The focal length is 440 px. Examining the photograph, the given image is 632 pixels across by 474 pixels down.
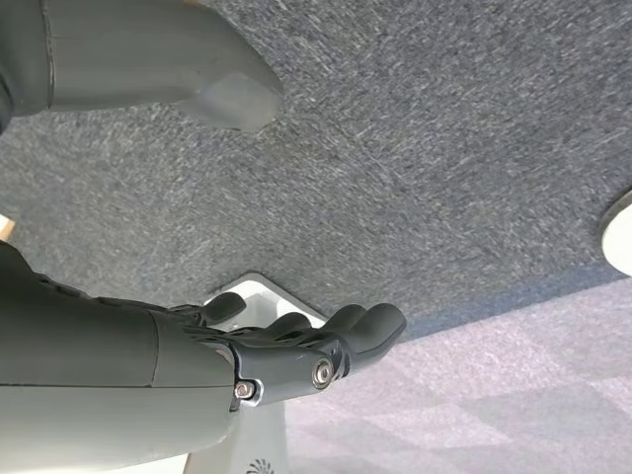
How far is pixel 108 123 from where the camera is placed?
103.7 cm

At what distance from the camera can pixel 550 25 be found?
2.349 feet

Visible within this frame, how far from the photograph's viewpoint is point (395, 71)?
2.678 feet

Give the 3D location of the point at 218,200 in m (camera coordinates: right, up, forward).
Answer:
(-0.258, 0.095, 1.152)

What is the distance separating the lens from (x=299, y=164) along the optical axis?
1015 mm

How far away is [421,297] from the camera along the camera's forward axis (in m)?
1.28

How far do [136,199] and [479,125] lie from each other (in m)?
0.90

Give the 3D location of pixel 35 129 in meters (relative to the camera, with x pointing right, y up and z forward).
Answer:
(-0.735, 0.280, 1.099)

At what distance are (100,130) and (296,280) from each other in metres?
0.68

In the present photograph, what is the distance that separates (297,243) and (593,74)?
74.3cm

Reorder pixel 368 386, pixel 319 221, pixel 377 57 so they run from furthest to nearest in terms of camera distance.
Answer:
pixel 368 386, pixel 319 221, pixel 377 57

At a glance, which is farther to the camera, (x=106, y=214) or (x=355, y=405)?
(x=355, y=405)

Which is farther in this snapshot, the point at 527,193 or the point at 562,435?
the point at 562,435

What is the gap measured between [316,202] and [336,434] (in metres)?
1.61

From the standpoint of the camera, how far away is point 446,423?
1907 mm

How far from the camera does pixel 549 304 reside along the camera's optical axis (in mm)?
1209

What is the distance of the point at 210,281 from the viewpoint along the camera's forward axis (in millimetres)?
1441

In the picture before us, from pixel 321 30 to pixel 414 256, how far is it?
61.7cm

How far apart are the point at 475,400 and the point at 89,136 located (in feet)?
5.20

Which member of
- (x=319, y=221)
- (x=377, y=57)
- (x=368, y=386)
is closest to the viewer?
(x=377, y=57)

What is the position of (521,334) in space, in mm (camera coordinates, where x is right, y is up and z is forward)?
(599, -285, 1331)

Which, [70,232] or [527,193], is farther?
[70,232]

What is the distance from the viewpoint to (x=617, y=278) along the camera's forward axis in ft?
3.59
